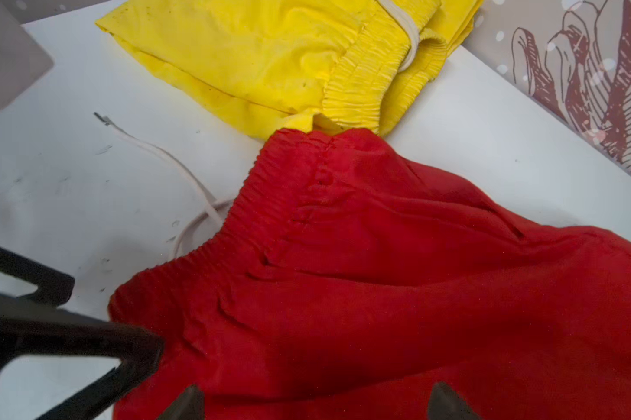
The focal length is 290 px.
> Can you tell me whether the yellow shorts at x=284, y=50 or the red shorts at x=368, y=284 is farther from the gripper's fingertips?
the yellow shorts
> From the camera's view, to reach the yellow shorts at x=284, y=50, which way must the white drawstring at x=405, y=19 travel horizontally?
left
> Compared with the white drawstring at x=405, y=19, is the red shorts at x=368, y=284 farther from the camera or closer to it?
closer
